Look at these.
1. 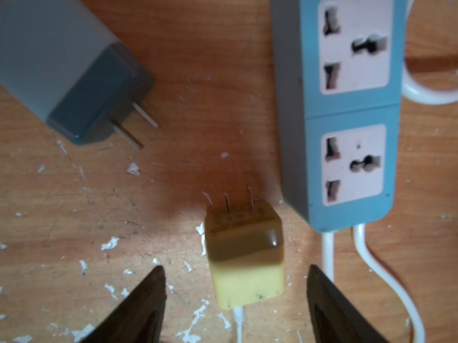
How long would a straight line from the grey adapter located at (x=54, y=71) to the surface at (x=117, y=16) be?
4.1 cm
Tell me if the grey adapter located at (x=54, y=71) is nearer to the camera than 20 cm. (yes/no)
yes
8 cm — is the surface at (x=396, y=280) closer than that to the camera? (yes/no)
no
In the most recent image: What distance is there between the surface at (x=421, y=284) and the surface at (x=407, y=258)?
3.4 cm
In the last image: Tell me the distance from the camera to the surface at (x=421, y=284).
16.3 cm
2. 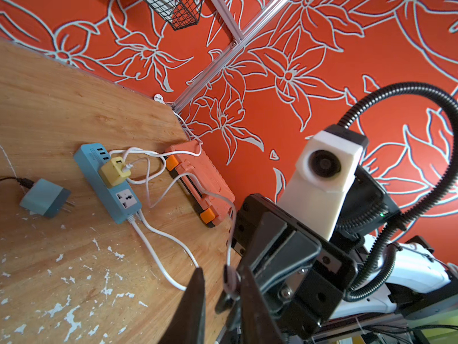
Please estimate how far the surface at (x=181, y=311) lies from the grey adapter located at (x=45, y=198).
32.6 cm
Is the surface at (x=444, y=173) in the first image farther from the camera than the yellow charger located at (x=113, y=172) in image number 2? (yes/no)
no
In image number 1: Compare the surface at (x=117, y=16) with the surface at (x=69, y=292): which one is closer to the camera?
the surface at (x=117, y=16)
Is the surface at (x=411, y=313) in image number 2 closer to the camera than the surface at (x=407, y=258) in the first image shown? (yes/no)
no
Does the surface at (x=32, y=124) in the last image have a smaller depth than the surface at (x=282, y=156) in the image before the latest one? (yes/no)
no
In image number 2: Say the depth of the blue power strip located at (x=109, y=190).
36.0 cm
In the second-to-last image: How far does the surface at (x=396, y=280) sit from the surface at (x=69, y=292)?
23.2 cm
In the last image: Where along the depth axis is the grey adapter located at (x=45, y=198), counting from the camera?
27.2 cm
